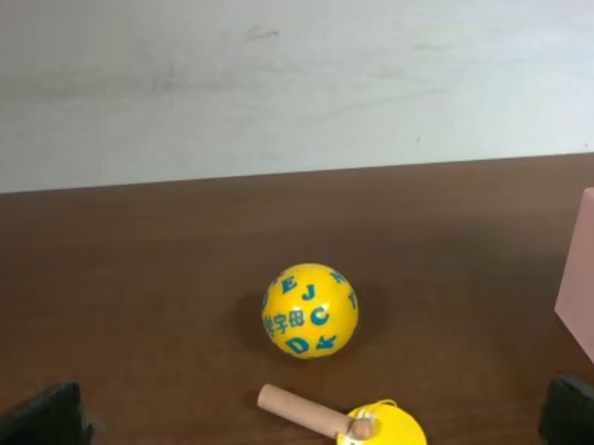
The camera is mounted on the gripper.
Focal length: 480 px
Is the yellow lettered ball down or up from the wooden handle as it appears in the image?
up
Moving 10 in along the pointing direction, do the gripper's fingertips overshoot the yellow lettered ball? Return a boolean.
true
